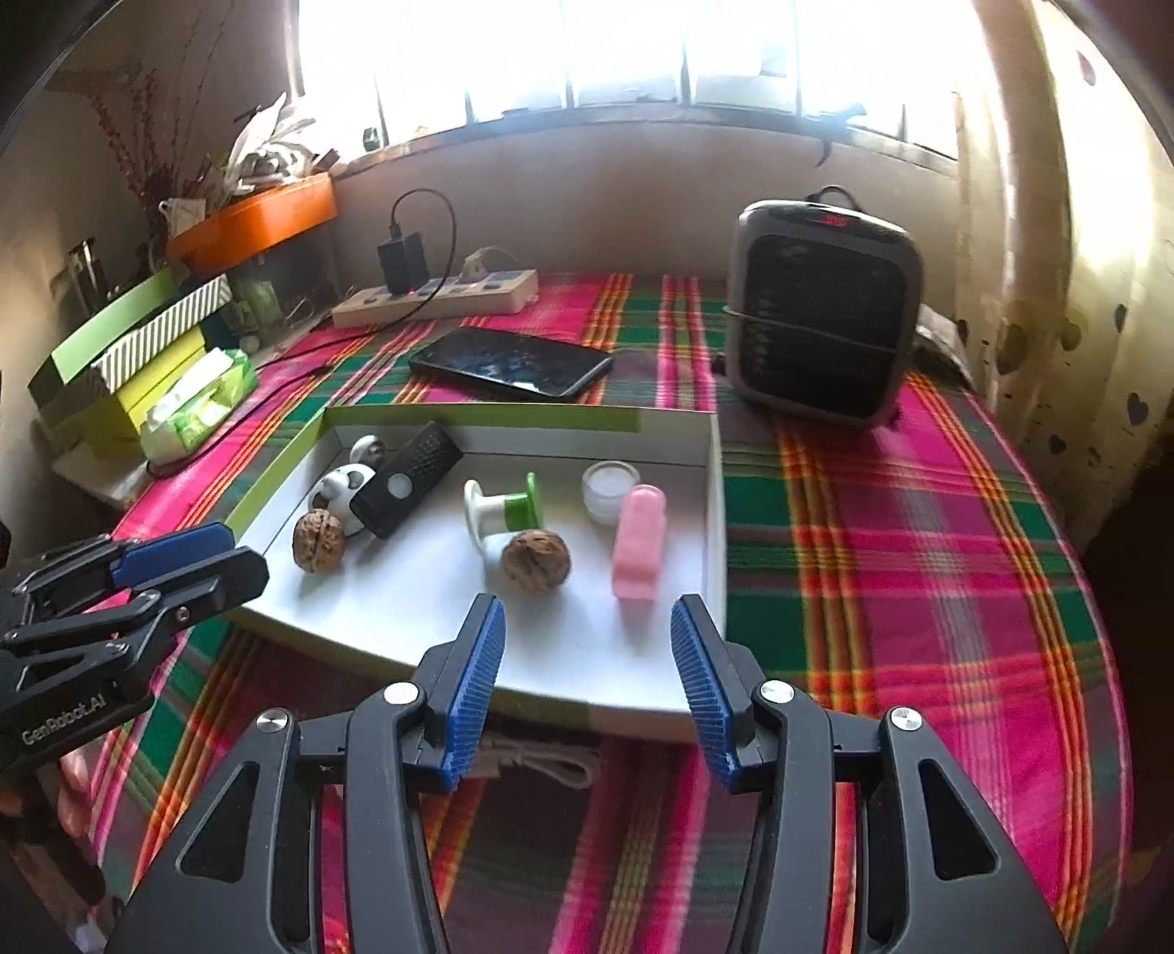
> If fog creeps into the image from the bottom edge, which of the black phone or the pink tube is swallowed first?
the pink tube
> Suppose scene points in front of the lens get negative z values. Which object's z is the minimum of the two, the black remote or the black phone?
the black phone
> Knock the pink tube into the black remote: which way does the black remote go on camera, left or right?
left
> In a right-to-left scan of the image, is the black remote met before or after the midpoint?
after
